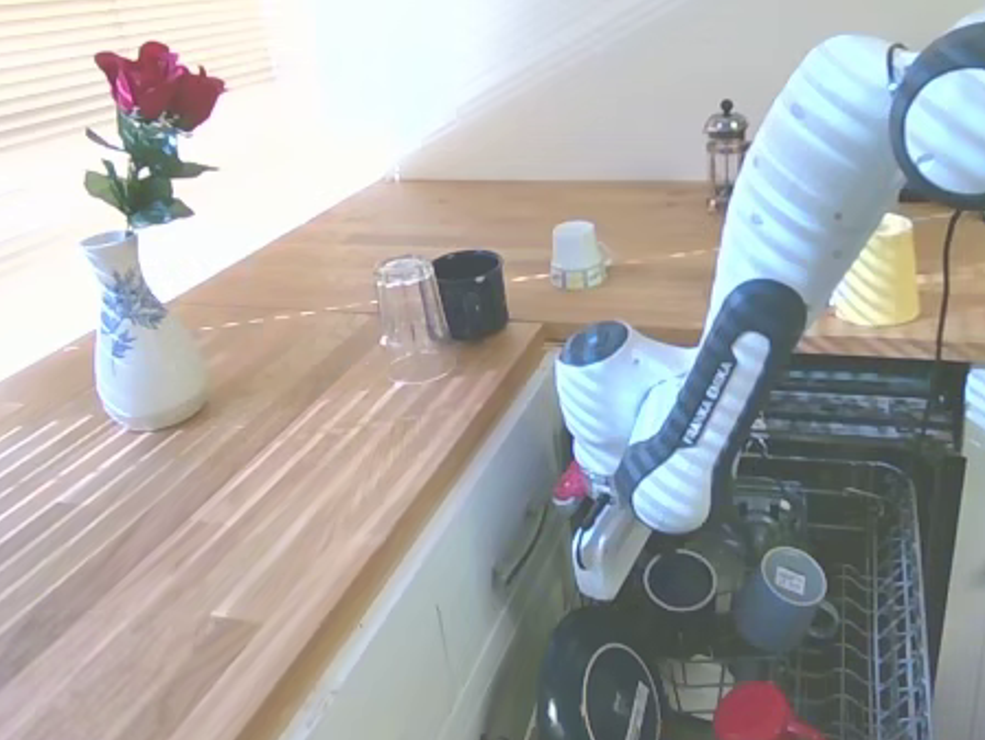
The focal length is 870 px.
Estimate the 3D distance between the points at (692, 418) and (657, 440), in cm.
4.6
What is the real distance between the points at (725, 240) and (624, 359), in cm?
16.9
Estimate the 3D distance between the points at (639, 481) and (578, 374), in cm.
11.7
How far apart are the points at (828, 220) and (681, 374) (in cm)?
22.5
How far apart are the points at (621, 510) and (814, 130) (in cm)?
44.3
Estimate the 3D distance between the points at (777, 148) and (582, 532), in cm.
41.7
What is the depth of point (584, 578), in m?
0.849
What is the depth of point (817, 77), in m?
0.583
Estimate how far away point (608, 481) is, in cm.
83.7
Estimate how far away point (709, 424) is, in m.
0.674
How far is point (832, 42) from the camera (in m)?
0.591
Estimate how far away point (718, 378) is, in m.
0.655
